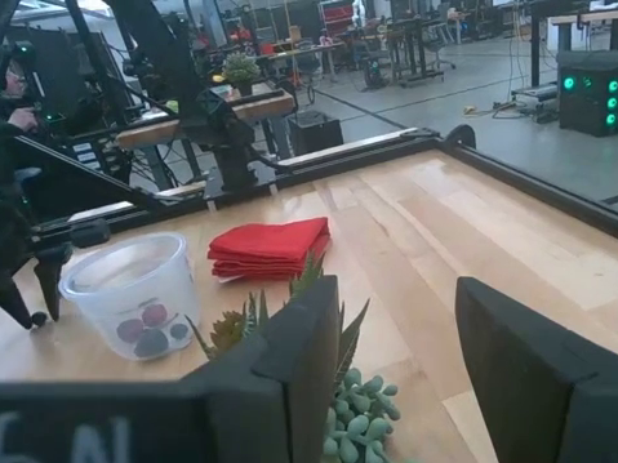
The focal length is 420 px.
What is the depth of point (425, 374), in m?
0.316
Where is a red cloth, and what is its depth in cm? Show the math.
Location: (258, 250)
Edges: (208, 257), (326, 246)
Size in the image = √((326 - 208)² + (257 - 246)²) = 119 px
Physical size ≈ 13.8 cm
Depth = focal length × physical size / size in the image = 420 × 13.8 / 119 = 48.7 cm
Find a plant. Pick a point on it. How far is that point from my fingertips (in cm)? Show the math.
Where the fingertips would meet: at (403, 302), depth ≈ 10.9 cm
Plant: at (241, 70), depth ≈ 239.6 cm
Ahead = object depth - fingertip depth = 239.6 - 10.9 = 228.7 cm
Right of the fingertips ≈ -70.9 cm
Down from the fingertips ≈ -94.3 cm
Distance = √(ahead² + right² + down²) = √(228.7² + (-70.9)² + (-94.3)²) = 257.3 cm
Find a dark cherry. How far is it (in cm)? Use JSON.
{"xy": [129, 329], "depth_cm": 35.3}
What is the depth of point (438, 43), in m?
4.694
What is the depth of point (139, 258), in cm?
39.8
